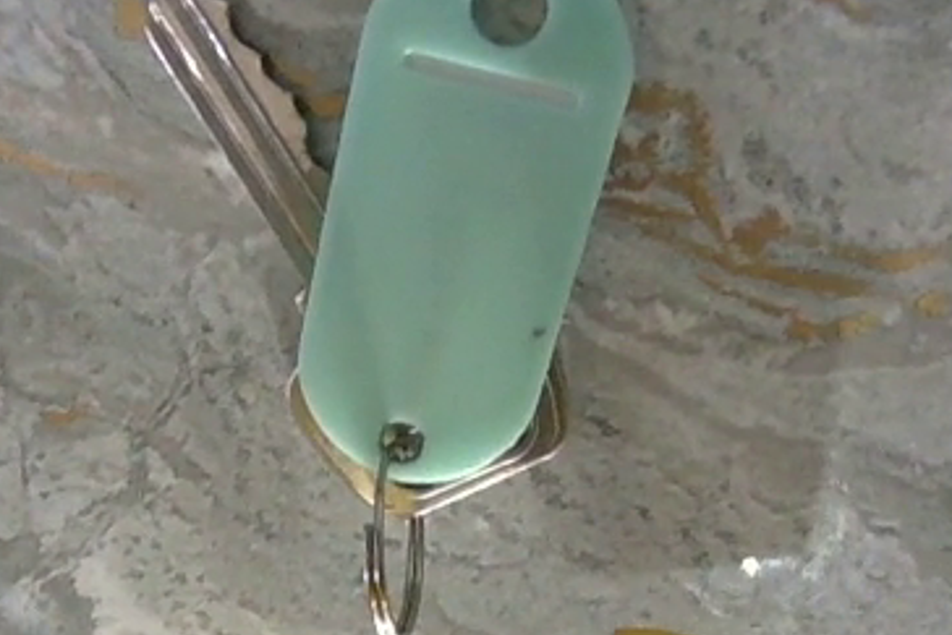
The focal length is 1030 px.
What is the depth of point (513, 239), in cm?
8.8
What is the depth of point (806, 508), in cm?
9.8
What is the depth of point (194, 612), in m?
0.11
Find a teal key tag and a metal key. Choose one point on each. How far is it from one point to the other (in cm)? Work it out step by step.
Teal key tag: at (479, 129), depth ≈ 8.4 cm
Metal key: at (205, 58), depth ≈ 8.7 cm
Offset in the image plane ≈ 2.4 cm
Depth offset = 8.7 - 8.4 = 0.3 cm
Total distance = √(offset in the image plane² + depth offset²) = √(2.4² + 0.3²) = 2.4 cm
